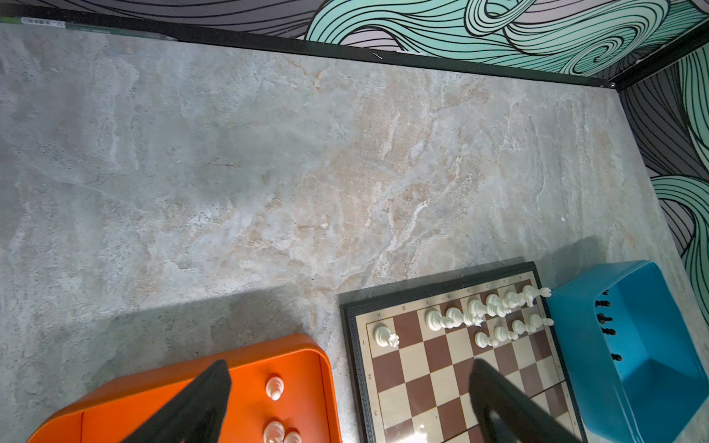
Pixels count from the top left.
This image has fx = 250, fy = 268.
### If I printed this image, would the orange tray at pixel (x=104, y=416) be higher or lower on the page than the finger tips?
lower

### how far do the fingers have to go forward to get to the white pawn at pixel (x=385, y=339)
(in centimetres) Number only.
11.2

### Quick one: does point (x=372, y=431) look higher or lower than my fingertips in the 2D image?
lower

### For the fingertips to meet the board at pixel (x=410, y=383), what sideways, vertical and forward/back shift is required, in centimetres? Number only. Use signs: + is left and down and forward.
[-6.5, 16.3, 10.1]

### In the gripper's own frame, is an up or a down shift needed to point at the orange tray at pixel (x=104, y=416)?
down

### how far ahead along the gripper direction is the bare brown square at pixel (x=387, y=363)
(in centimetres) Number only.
10.8

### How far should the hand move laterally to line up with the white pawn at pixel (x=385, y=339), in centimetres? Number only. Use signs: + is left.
-3.7

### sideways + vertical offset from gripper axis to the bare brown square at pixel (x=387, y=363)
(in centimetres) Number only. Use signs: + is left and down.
[-4.1, 14.3]

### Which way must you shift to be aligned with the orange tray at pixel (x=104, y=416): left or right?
left

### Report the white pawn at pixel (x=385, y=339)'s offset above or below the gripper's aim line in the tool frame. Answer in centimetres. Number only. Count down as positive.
11.4

